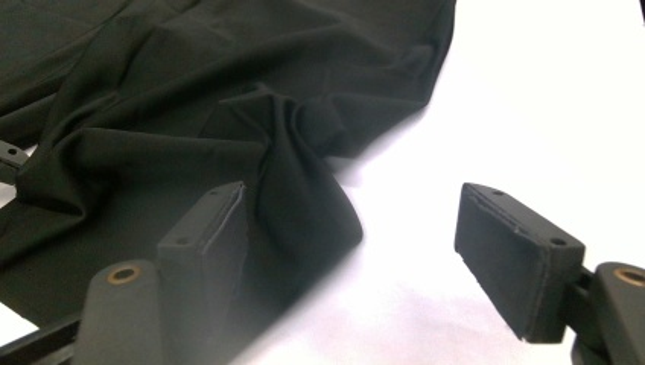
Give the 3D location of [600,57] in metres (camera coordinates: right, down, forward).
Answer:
(0.177, -0.080, 0.209)

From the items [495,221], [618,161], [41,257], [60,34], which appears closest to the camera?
[495,221]

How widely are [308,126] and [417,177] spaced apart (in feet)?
0.20

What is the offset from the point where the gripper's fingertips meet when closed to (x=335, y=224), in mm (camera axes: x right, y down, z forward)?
(-3, 11, 23)

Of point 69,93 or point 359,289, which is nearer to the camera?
point 359,289

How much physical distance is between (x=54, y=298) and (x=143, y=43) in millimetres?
145

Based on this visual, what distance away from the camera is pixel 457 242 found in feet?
0.32

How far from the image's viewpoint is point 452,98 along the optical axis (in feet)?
0.64

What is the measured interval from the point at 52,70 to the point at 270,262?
7.75 inches

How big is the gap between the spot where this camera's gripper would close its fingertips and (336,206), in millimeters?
28

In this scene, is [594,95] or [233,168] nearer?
[233,168]

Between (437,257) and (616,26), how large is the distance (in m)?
0.22

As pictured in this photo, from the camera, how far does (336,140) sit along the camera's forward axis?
0.16 metres

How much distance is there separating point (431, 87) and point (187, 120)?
0.450ft

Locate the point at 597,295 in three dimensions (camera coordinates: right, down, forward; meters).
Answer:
(0.050, 0.021, 0.060)

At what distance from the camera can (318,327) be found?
130mm

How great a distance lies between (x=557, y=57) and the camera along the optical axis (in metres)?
0.21

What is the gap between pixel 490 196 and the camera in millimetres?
88

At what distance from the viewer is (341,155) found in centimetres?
16.6

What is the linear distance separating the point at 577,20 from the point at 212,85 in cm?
25.4

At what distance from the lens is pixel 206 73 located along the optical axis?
17.9cm

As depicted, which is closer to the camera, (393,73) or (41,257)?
(41,257)

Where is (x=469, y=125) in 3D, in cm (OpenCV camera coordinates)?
(8.2, -3.2, 18.4)

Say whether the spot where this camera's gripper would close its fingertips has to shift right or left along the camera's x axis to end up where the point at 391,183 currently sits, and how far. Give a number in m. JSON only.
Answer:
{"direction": "right", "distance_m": 0.026}

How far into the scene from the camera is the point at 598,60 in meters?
0.21

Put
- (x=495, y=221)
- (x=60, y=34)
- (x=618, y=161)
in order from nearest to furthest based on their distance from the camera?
(x=495, y=221), (x=618, y=161), (x=60, y=34)

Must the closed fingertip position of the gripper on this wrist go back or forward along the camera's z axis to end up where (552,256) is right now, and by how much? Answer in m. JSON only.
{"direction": "back", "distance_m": 0.047}
